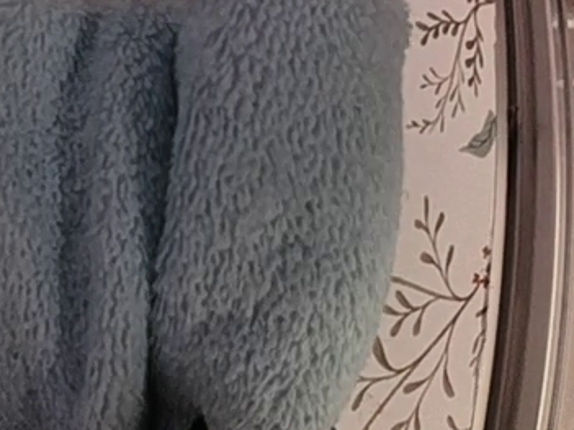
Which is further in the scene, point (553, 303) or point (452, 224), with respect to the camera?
point (553, 303)

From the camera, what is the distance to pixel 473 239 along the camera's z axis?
7.01 inches

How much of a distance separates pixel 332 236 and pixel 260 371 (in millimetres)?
22

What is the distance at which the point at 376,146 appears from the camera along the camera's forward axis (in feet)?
0.28

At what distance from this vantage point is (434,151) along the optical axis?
16.9 centimetres

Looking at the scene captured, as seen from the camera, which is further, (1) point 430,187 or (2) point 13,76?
(1) point 430,187

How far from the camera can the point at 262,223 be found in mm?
80

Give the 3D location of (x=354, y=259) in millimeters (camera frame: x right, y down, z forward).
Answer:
(10, 6, 81)

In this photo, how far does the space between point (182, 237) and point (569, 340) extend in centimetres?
20.1

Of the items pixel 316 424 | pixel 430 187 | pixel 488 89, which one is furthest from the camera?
pixel 488 89

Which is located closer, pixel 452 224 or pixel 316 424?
pixel 316 424

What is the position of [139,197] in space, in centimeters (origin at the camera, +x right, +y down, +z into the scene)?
(-2.3, -0.3, 8.5)

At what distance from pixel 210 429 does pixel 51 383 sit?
0.094ft

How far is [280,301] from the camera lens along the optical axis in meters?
0.08

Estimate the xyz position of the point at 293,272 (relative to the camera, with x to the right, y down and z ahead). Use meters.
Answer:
(0.001, 0.008, 0.079)

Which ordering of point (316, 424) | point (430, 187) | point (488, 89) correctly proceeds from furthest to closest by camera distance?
1. point (488, 89)
2. point (430, 187)
3. point (316, 424)

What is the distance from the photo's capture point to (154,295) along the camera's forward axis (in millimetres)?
83

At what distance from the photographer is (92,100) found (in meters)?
0.09

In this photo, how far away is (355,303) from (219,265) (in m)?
0.02

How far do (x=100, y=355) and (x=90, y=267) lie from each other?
1.4 cm

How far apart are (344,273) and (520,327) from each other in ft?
0.54

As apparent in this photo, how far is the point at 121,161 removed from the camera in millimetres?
85

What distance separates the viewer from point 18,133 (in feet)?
0.28
